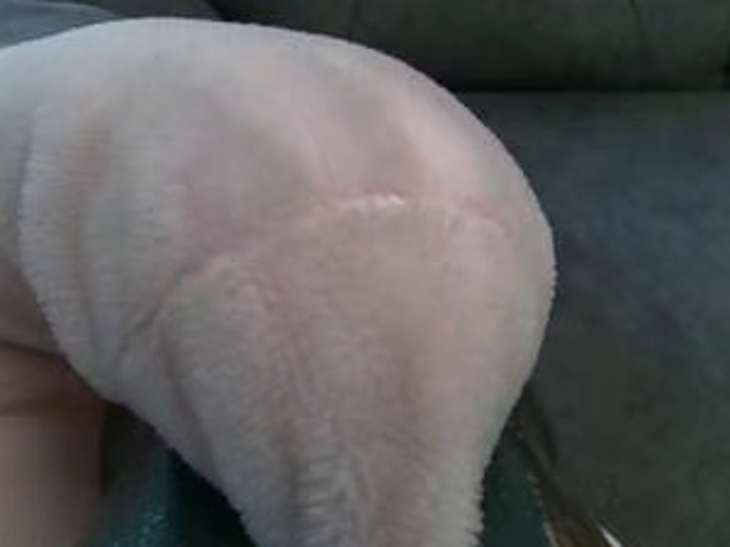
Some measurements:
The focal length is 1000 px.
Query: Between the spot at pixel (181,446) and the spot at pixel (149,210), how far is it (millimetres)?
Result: roughly 16 mm
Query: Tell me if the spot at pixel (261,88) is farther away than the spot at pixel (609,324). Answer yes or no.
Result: no
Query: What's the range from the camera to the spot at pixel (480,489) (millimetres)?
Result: roughly 64 mm
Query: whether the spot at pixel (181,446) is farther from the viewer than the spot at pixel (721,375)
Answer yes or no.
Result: no
